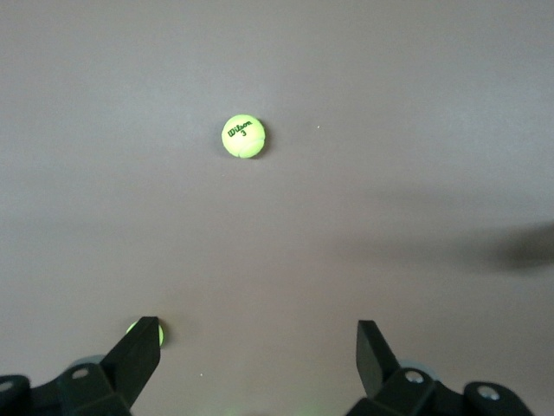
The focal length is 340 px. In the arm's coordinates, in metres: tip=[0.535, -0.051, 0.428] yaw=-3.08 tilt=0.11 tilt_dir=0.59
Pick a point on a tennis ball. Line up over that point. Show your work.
Tennis ball: pixel (243, 134)
Spot straight below the gripper: (297, 211)
Gap right in the picture ≈ -0.078 m
Gap up in the picture ≈ 0.129 m
Picture right, in the arm's axes = (cos(yaw), sin(yaw)) = (cos(-3.08), sin(-3.08)) = (-0.998, -0.062)
Picture up, in the arm's axes = (-sin(yaw), cos(yaw)) = (0.062, -0.998)
Move = gap right × picture right + gap up × picture up = -0.078 × (-0.998, -0.062) + 0.129 × (0.062, -0.998) = (0.086, -0.124) m
Target = tip + move = (0.535, -0.051) + (0.086, -0.124) = (0.621, -0.175) m
Length of the move = √(0.086² + (-0.124)²) = 0.151 m
Lined up already (within 0.02 m)? 0.151 ≥ 0.02, so no
